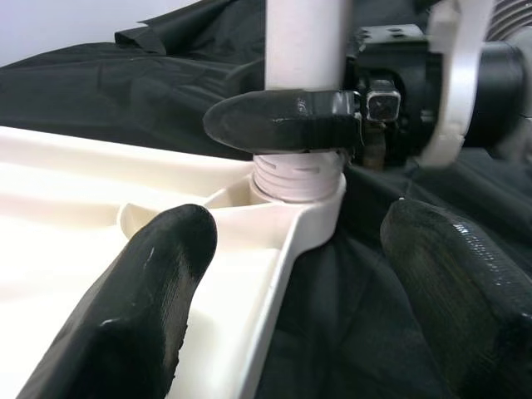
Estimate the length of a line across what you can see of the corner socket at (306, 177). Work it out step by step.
Actual span ≈ 5.0 cm
Opposite edges: (251, 180), (340, 176)
Span in the image = sqrt((340 - 251)^2 + (180 - 176)^2) = 89 px
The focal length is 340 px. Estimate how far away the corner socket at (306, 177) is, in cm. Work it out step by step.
Distance from the camera = focal length * actual span / span in the image = 340 * 5.0 / 89 = 19.1 cm
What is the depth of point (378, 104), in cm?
12.8
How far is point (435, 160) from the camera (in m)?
0.139
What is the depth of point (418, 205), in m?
0.088
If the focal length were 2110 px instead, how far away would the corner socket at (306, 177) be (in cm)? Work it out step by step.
Distance from the camera = focal length * actual span / span in the image = 2110 * 5.0 / 89 = 118.5 cm
